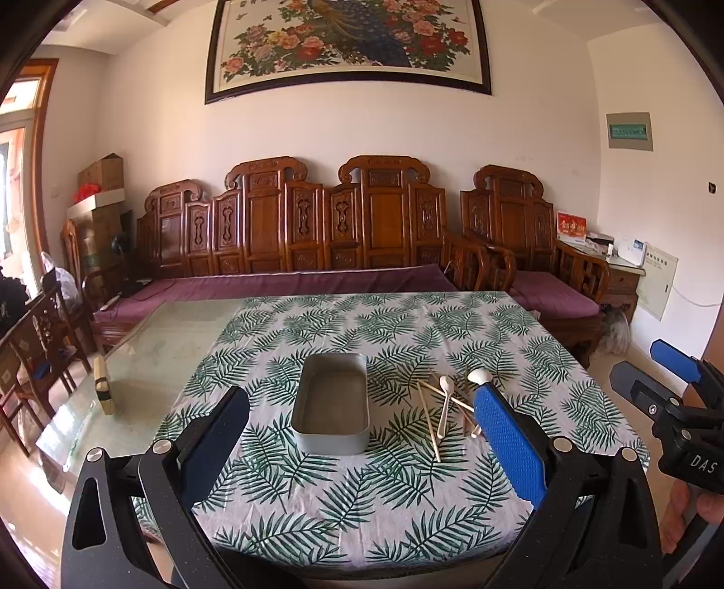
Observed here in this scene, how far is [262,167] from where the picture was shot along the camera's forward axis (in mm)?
1393

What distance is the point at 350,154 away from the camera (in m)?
1.416

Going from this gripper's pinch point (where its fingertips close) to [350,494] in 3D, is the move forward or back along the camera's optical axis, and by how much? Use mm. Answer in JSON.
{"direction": "forward", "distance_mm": 195}

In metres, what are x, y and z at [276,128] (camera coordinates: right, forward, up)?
(-0.502, 1.333, 1.053)

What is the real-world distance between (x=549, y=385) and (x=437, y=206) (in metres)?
1.228

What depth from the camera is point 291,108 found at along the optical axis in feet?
4.216

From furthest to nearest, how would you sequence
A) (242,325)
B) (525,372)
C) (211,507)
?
1. (242,325)
2. (525,372)
3. (211,507)

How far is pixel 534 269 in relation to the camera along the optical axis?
151.9 centimetres

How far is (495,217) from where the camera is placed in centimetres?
147.1

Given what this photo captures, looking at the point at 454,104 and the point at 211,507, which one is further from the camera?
the point at 454,104

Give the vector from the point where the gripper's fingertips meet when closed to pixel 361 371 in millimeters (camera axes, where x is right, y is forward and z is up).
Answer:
(-1, 427, -93)

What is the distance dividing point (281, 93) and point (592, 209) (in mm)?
2276

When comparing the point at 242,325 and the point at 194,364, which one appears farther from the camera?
the point at 242,325

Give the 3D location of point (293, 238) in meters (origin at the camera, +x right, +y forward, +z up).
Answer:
(-0.383, 1.506, 0.391)

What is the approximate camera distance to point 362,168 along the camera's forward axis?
55.55 inches

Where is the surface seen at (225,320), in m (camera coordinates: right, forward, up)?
(-0.420, 0.784, -0.037)

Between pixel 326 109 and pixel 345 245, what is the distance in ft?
2.720

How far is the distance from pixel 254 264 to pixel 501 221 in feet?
4.902

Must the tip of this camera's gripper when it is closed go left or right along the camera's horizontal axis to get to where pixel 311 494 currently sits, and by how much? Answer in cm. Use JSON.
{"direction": "left", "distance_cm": 7.0}

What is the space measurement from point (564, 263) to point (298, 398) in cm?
170.4

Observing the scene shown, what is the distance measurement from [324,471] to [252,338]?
44.3 centimetres

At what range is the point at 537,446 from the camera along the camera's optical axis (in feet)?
0.220

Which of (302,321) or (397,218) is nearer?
(302,321)

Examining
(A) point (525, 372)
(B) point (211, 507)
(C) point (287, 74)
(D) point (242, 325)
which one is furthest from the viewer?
(C) point (287, 74)

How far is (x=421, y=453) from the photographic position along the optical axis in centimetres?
38.8

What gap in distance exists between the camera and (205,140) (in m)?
1.319

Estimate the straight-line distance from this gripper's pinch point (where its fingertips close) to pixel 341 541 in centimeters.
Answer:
28.8
